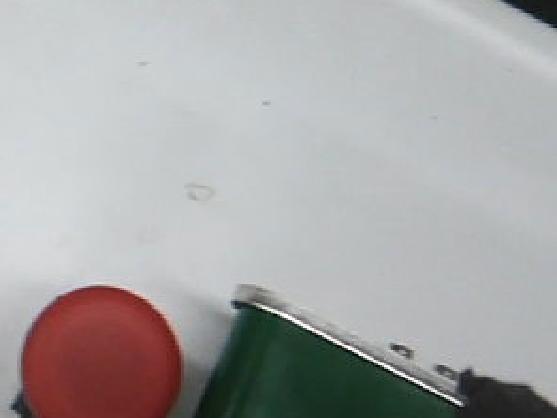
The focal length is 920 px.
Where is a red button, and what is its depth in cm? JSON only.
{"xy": [102, 366], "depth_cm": 21.7}
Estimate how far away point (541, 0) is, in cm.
34.7
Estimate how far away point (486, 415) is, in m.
0.115
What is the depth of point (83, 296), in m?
0.220
